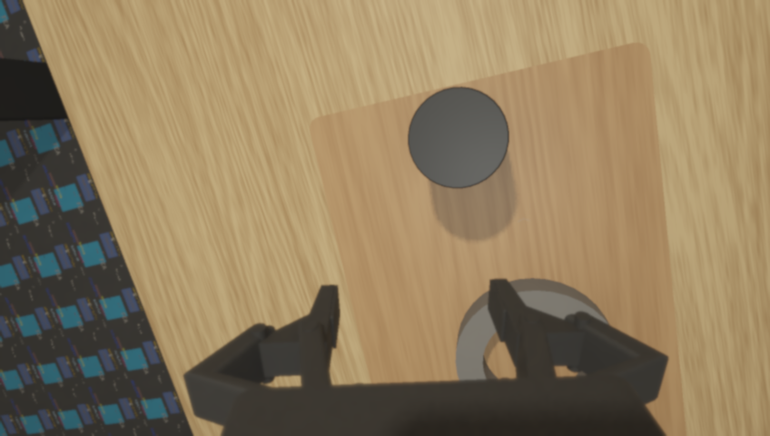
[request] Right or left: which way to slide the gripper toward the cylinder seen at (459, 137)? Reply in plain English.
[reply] The side of the gripper that the cylinder seen at (459, 137) is on is the right.
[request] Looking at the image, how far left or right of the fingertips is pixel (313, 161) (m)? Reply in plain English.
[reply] The sideways correction needed to align the end effector with pixel (313, 161) is 0.063 m to the left.
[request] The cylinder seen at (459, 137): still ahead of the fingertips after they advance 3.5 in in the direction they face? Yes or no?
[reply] Yes.
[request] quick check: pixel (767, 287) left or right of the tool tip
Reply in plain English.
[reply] Measured against the claw, pixel (767, 287) lies right.
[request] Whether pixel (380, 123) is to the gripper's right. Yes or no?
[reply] No.
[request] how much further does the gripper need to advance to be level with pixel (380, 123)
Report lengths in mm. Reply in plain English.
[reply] Along the tool axis, pixel (380, 123) sits beyond the tool tip by 193 mm.
